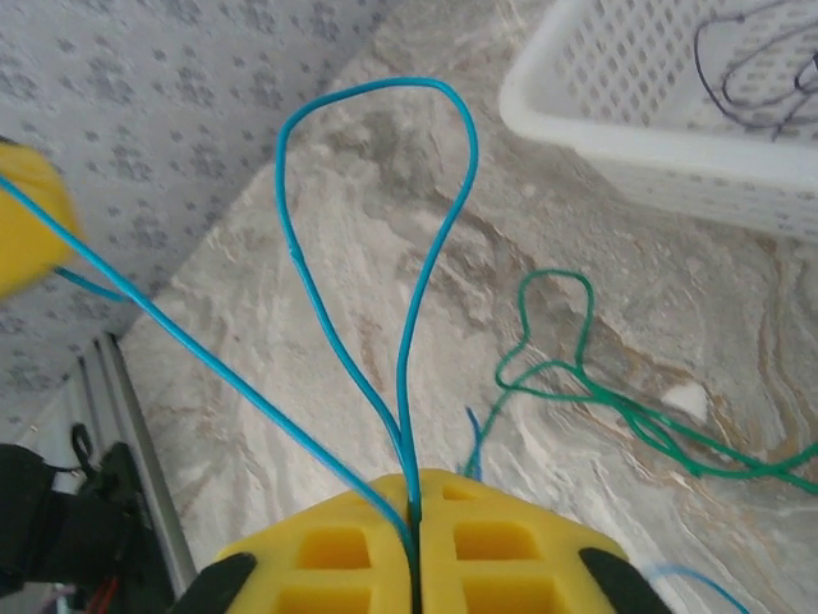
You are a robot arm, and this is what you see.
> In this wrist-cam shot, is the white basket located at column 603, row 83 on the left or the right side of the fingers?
right
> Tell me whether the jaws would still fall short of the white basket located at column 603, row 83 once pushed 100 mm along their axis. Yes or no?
Yes
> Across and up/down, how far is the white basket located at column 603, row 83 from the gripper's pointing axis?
Right by 106 mm and up by 67 mm
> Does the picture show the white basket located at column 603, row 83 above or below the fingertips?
Above
